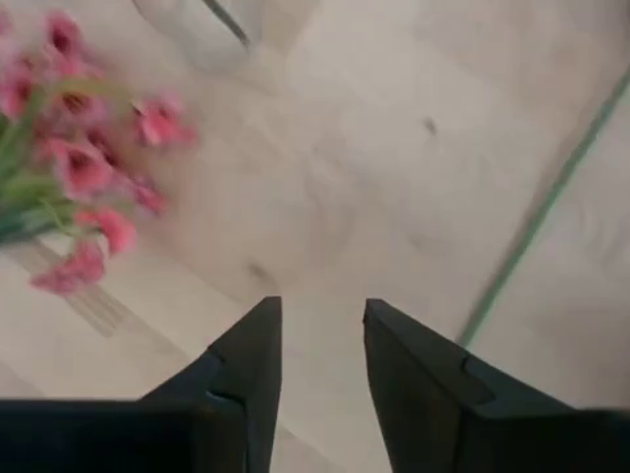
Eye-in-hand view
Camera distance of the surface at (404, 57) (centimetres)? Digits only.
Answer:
24.3
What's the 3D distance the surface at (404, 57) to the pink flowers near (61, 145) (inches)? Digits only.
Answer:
7.8
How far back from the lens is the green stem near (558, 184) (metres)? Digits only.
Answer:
0.242
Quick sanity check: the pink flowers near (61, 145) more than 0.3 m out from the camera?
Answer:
no
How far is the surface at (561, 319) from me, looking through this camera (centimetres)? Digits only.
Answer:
24.8
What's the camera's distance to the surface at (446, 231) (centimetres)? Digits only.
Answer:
25.0
